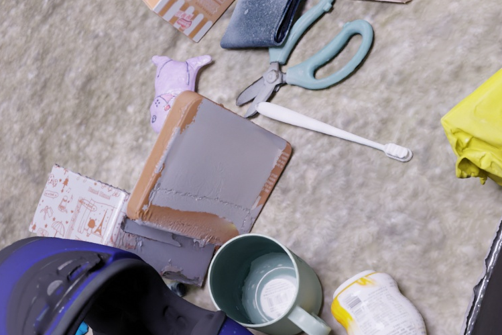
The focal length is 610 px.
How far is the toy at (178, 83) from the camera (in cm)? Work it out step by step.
Edges: (157, 55), (157, 133)
Real span parallel to the image plane ≈ 9.7 cm
Span in pixels = 133 - 55 = 78 px
Depth = focal length * real span / span in pixels = 610 * 9.7 / 78 = 75.9 cm
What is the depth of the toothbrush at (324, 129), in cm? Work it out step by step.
Edges: (256, 106), (411, 157)
Real span parallel to the image plane ≈ 16.8 cm
Span in pixels = sqrt((411 - 256)^2 + (157 - 106)^2) = 163 px
Depth = focal length * real span / span in pixels = 610 * 16.8 / 163 = 62.9 cm
